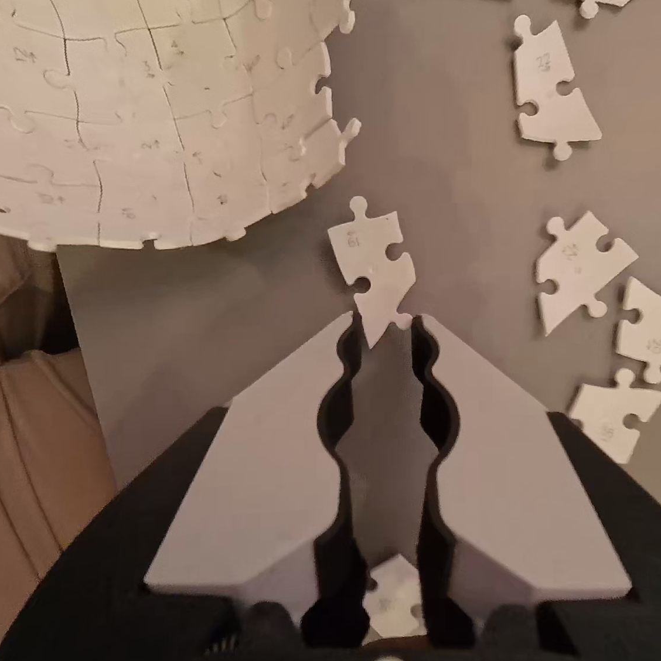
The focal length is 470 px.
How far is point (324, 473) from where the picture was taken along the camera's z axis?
0.259ft

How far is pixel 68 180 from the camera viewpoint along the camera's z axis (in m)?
0.15

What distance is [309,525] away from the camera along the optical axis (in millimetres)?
70

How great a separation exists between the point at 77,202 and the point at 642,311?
0.576ft

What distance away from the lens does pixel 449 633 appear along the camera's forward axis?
152 mm

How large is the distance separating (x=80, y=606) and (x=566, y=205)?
0.543 ft

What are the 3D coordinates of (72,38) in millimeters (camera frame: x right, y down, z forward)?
(-73, -84, 156)

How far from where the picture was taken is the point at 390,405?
0.16 m

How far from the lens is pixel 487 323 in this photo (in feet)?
0.52

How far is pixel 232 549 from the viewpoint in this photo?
6.8cm

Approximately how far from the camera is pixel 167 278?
6.74 inches

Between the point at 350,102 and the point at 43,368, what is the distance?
0.20m

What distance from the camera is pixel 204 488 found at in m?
0.08

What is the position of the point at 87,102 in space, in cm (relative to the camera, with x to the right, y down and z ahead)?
(-7.0, -6.6, 15.7)

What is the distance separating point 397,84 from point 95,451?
0.20 m

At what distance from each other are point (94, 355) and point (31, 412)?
95 millimetres

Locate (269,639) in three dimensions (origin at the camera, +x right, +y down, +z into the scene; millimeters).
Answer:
(-7, 37, 55)
